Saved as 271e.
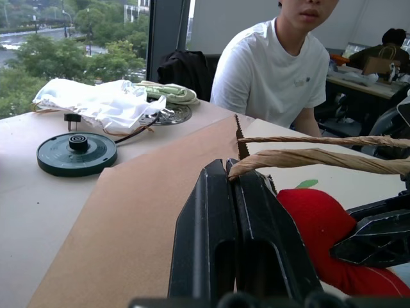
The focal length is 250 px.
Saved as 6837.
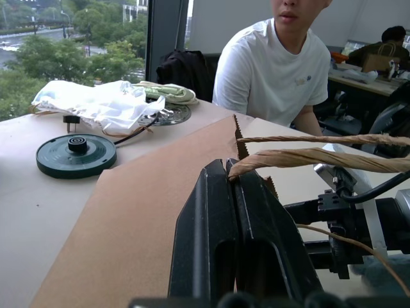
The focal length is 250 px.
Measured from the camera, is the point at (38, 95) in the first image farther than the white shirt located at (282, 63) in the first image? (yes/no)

No

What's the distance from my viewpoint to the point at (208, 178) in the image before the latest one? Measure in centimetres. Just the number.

7.3

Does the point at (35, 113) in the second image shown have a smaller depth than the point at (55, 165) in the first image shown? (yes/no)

No

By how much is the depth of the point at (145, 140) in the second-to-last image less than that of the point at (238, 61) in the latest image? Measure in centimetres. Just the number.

31.7

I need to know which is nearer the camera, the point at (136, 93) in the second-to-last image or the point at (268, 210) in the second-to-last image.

point at (268, 210) in the second-to-last image

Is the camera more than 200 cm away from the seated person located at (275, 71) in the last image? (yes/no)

No

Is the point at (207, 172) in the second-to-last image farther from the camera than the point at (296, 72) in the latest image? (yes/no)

No

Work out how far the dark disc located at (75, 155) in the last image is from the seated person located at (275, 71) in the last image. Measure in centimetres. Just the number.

68.3

